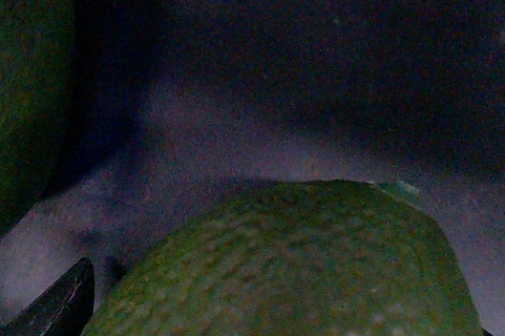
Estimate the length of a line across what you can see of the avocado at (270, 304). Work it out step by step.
Physical span ≈ 5.7 cm
Opposite edges: (102, 304), (474, 304)
Span in pixels = 474 - 102 = 372 px
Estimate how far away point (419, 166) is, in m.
0.10
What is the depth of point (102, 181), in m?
0.11
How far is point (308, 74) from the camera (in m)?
0.11
